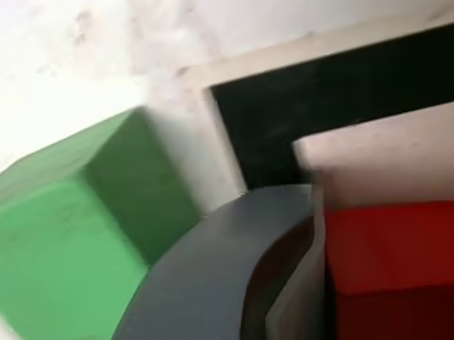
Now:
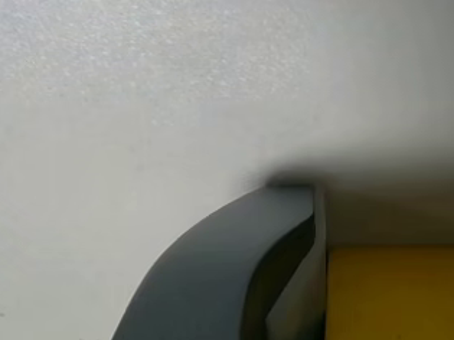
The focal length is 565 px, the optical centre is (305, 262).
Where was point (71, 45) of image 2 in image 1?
out of view
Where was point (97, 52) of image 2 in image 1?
out of view
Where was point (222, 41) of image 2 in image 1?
out of view
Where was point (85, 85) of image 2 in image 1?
out of view
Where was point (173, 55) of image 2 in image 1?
out of view
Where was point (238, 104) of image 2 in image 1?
out of view
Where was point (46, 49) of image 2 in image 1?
out of view
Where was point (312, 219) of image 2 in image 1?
on the gripper
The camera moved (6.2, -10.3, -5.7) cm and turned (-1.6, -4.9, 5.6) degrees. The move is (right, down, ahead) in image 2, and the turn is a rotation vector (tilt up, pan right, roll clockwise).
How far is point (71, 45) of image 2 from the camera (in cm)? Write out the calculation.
In image 1: out of view, so can't triangulate
Depth ≈ 11.5 cm
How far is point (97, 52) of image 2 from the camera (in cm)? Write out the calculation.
In image 1: out of view, so can't triangulate
Depth ≈ 11.5 cm
